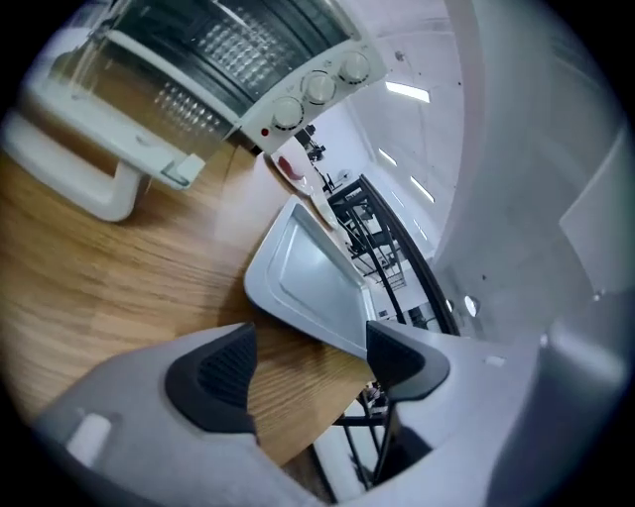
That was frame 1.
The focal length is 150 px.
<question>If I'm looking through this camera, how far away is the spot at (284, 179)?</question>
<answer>Approx. 312 millimetres.</answer>
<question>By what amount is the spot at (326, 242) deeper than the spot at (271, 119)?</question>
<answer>Approx. 127 millimetres.</answer>
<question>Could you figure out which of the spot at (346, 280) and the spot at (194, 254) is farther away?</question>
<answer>The spot at (346, 280).</answer>
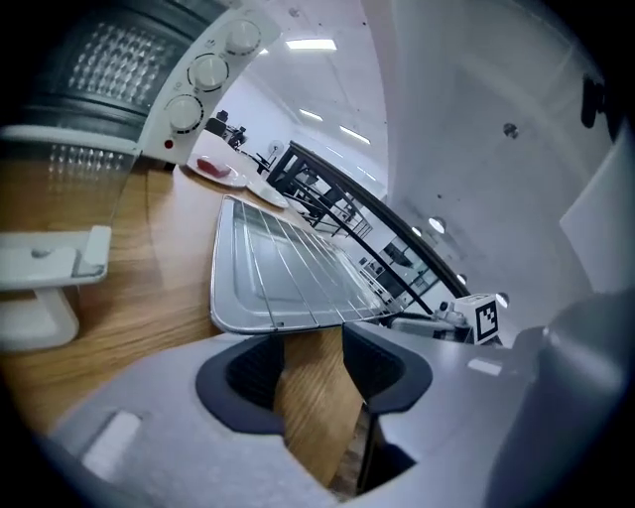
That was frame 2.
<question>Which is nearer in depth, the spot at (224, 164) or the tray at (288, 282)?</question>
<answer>The tray at (288, 282).</answer>
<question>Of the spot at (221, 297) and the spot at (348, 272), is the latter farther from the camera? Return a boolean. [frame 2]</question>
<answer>True</answer>
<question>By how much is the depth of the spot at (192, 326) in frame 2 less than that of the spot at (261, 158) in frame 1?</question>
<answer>188 millimetres.</answer>
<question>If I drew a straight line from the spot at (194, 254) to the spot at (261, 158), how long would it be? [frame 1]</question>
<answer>Approx. 264 millimetres.</answer>
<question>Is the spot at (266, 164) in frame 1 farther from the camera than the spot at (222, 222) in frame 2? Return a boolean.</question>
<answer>True</answer>
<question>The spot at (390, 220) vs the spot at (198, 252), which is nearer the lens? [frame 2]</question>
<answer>The spot at (198, 252).</answer>
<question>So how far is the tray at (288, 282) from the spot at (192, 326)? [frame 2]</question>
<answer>Approx. 123 millimetres.</answer>
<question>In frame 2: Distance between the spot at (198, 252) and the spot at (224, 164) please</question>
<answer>Approx. 276 millimetres.</answer>
